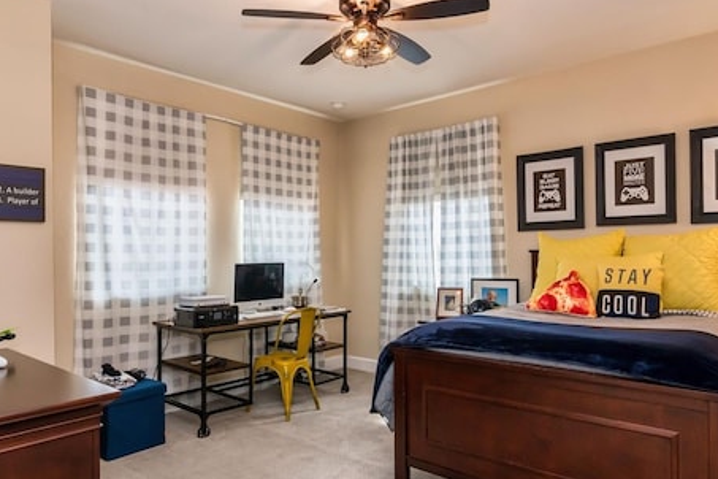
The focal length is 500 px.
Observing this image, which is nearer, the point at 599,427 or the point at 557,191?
the point at 599,427

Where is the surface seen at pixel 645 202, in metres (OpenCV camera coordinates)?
(2.00, -0.25, 3.51)

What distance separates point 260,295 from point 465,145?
2172 mm

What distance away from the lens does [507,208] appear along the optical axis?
4198 millimetres

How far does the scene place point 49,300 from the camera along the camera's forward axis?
286 cm

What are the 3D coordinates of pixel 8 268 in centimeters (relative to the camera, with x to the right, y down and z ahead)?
(-187, 16, 271)

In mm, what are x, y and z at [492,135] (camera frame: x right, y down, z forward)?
(1110, -857, 4243)

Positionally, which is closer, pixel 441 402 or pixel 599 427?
pixel 599 427

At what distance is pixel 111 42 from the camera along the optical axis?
3.43m

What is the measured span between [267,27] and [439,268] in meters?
2.43

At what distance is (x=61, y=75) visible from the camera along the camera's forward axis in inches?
134

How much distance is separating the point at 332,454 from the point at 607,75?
10.7 ft

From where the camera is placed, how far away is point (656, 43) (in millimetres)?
3499

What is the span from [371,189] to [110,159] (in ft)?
7.95

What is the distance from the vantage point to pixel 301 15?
2.35m

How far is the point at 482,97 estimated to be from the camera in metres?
4.38

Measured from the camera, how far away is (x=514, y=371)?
2086 millimetres

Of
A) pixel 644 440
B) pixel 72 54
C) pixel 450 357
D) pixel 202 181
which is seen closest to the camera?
pixel 644 440

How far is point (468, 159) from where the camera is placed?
173 inches

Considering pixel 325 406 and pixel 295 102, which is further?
pixel 295 102

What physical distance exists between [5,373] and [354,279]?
3.82 meters

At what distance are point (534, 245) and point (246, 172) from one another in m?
2.51

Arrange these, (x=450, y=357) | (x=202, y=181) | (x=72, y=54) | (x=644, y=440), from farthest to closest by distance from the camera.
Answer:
(x=202, y=181), (x=72, y=54), (x=450, y=357), (x=644, y=440)
